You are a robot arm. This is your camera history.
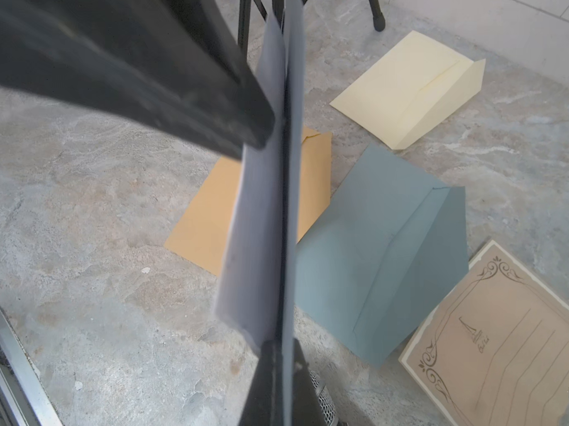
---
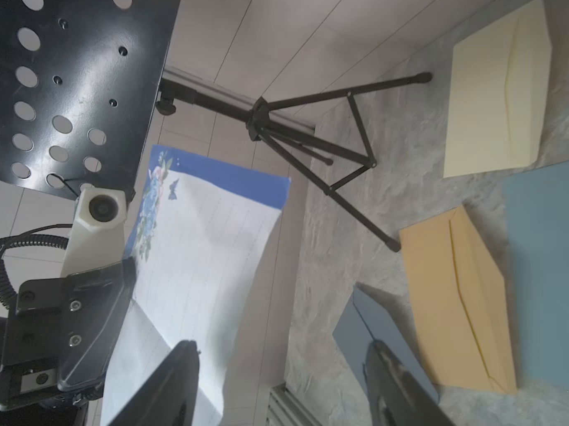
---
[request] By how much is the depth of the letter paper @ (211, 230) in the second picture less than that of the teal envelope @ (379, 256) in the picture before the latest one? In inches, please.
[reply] 7.5 inches
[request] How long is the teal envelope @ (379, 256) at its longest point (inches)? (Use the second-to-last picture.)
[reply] ~8.8 inches
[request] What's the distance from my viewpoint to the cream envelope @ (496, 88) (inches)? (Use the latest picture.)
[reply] ~15.8 inches
